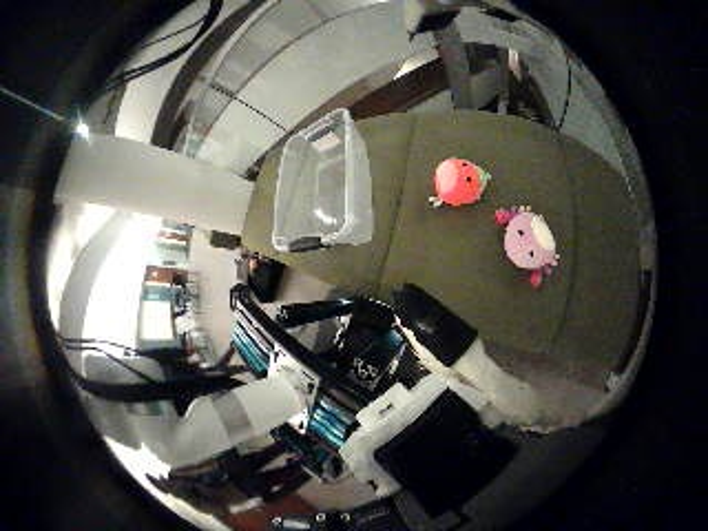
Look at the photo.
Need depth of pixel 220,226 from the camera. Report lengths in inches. 47.1 in
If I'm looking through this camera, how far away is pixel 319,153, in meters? 0.627 m
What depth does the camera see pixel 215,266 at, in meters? 2.962 m
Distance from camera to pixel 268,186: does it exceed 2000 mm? no
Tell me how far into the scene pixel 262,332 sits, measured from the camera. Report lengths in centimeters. 36.3 cm
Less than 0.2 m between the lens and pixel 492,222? no
